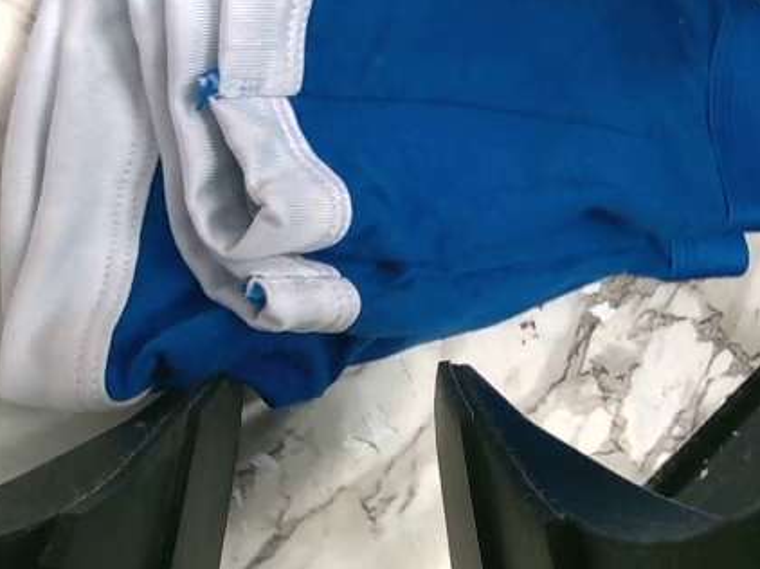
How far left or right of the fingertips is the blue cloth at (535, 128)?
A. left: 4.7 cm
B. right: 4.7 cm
B

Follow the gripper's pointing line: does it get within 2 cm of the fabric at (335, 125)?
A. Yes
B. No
B

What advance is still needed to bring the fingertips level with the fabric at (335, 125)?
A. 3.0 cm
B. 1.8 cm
A

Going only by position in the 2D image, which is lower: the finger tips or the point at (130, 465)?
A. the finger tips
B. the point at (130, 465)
B

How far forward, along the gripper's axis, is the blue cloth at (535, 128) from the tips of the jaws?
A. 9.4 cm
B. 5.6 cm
B

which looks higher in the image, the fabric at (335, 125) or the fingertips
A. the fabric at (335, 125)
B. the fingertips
A

